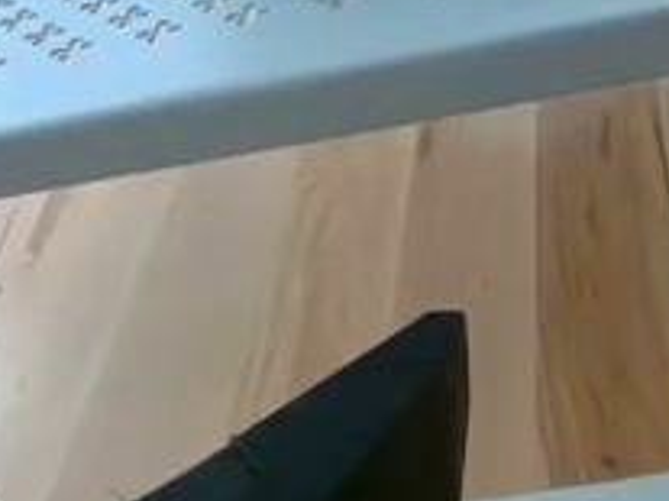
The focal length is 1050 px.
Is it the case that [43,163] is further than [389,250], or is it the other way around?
[389,250]

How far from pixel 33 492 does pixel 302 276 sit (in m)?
0.095

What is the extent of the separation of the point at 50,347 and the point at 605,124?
7.59 inches

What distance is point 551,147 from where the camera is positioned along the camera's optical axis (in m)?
0.352

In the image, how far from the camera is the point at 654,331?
10.96 inches

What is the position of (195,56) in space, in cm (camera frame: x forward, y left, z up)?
(17.7, 2.1, 3.1)

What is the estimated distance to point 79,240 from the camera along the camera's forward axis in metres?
0.404

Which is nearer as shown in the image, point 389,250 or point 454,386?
point 454,386

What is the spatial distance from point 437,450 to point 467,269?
0.233 metres

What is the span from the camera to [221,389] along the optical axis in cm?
32.3

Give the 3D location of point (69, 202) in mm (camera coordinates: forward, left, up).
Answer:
(424, 94, 19)

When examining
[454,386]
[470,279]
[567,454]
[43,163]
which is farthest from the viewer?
[470,279]

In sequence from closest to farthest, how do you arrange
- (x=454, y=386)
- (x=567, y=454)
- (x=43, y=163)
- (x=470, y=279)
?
(x=454, y=386) → (x=43, y=163) → (x=567, y=454) → (x=470, y=279)

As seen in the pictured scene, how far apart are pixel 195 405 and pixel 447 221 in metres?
0.094

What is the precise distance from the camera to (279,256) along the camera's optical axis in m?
0.359

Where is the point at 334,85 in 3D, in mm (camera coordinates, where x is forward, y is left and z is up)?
(162, 0, 25)

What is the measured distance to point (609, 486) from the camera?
0.818 ft

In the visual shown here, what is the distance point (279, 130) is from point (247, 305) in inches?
7.19

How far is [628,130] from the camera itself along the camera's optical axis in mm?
344

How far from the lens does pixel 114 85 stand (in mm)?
179

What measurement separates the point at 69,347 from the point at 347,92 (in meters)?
0.223

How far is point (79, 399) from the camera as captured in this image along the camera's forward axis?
342 millimetres
